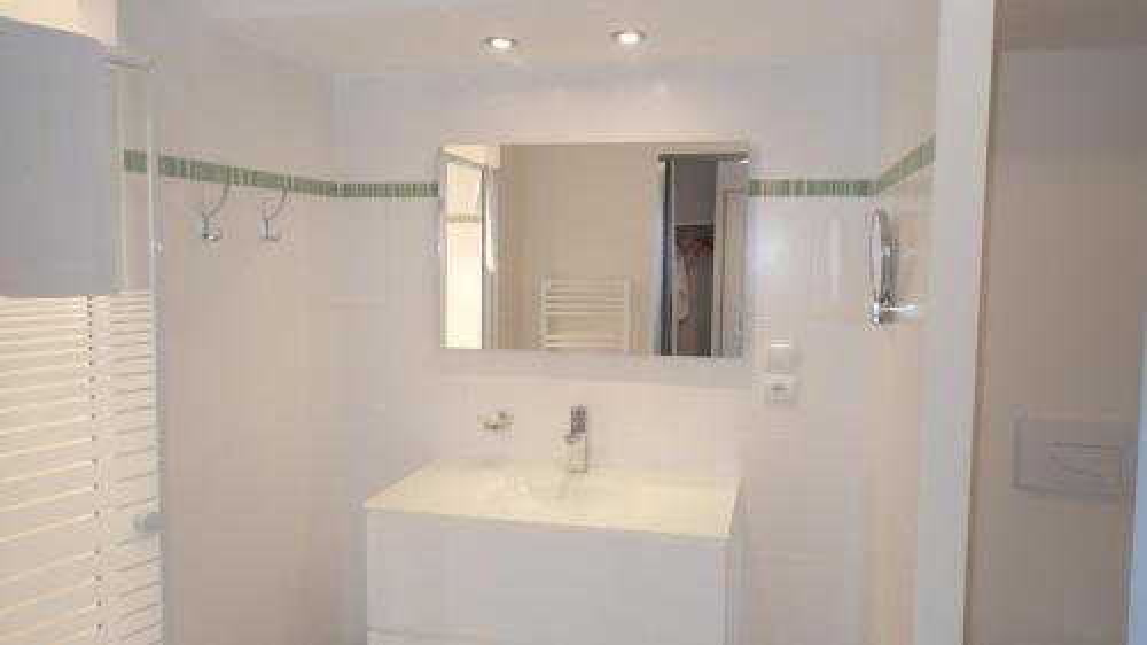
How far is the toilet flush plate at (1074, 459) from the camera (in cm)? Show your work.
Edges: (1013, 456), (1135, 462)
True span ≈ 32.0 cm
Apparent span = √((1135 - 1013)² + (462 - 456)²) = 122 px
Focal length ≈ 820 px
Distance from the camera = focal length × true span / apparent span = 820 × 32.0 / 122 = 215.1 cm
